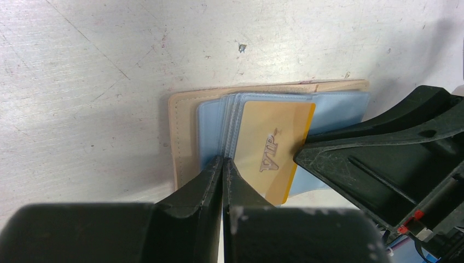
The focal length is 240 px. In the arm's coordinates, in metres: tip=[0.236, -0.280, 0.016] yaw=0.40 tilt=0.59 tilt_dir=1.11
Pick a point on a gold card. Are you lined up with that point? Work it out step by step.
Gold card: pixel (273, 148)
Going straight down, the gripper lands at: (216, 153)
Gap right in the picture ≈ 0.038 m
Gap up in the picture ≈ -0.001 m
Picture right, in the arm's axes = (cos(yaw), sin(yaw)) = (cos(0.40), sin(0.40)) = (0.921, 0.389)
Picture up, in the arm's axes = (-sin(yaw), cos(yaw)) = (-0.389, 0.921)
Move = gap right * picture right + gap up * picture up = 0.038 * (0.921, 0.389) + (-0.001) * (-0.389, 0.921) = (0.035, 0.014) m
Goal = tip + move = (0.236, -0.280) + (0.035, 0.014) = (0.271, -0.266) m
Distance to move = sqrt(0.035^2 + 0.014^2) = 0.038 m
Lined up (within 0.02 m)? 0.038 >= 0.02, so no
